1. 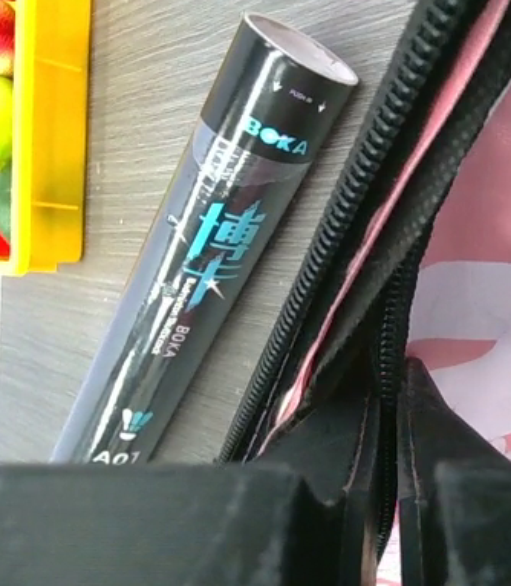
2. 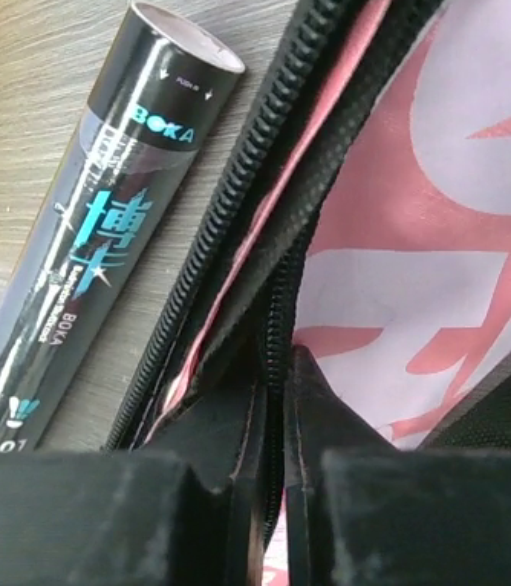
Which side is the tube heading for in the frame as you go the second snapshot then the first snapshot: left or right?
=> right
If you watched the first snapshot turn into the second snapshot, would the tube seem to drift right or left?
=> left
